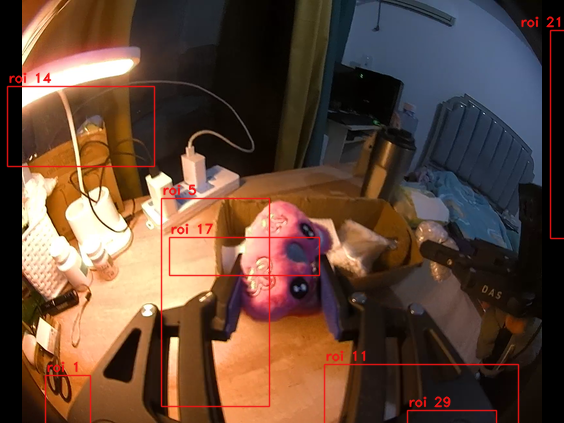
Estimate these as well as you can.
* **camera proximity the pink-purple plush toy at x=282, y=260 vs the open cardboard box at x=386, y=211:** the pink-purple plush toy
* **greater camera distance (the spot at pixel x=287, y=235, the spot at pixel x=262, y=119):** the spot at pixel x=262, y=119
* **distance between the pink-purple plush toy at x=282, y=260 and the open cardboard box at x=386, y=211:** 27 centimeters
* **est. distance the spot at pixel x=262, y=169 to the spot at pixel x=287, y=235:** 97 centimeters
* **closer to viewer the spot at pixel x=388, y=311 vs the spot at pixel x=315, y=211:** the spot at pixel x=388, y=311
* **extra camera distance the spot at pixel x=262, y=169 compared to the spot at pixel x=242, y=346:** 86 centimeters
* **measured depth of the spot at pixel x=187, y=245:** 27 centimeters
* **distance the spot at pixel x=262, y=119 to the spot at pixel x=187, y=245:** 78 centimeters
